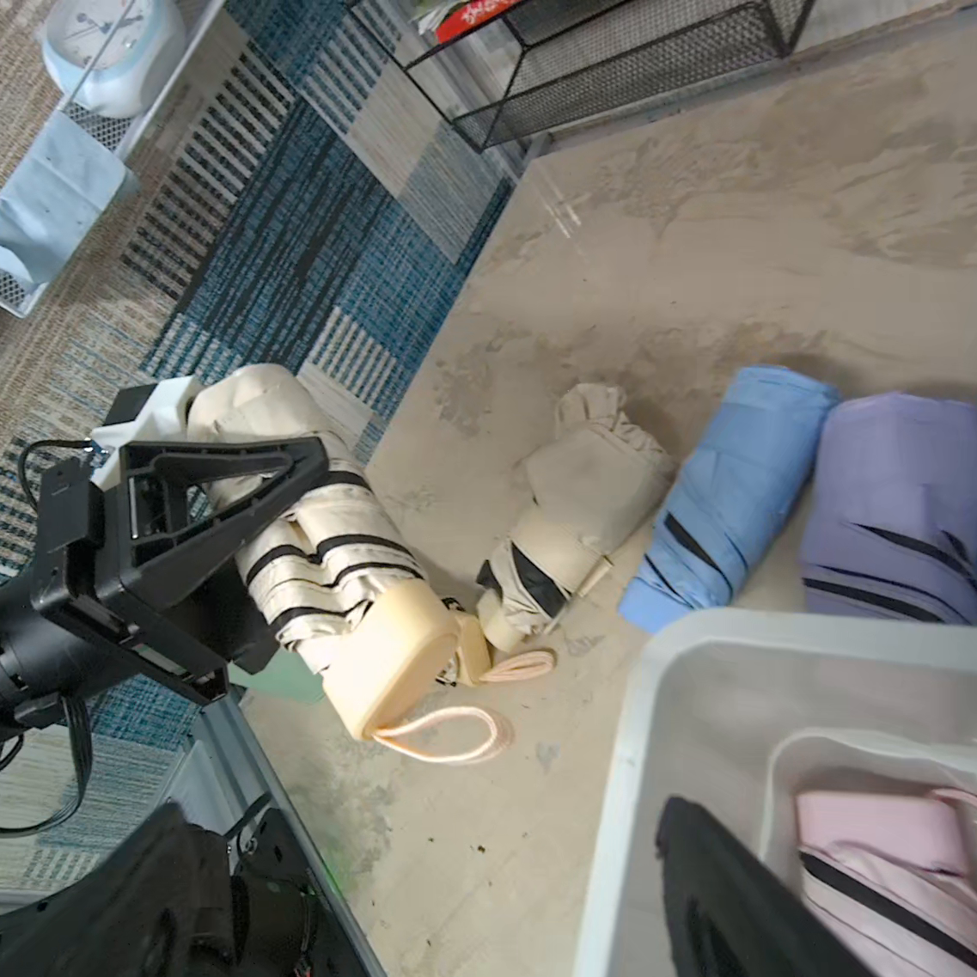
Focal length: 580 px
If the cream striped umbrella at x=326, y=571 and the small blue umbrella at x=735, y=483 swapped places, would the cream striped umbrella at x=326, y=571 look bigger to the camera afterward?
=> No
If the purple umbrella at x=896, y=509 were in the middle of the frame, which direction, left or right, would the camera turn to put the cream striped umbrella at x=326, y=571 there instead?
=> Left
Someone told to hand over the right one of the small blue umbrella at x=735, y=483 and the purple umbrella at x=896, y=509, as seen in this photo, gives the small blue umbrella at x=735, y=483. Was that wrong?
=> Yes
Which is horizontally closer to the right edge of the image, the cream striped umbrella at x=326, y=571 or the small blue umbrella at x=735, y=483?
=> The small blue umbrella
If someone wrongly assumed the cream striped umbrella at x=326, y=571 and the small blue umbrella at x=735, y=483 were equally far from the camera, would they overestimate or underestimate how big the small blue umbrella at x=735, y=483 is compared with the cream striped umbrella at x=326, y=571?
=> Underestimate
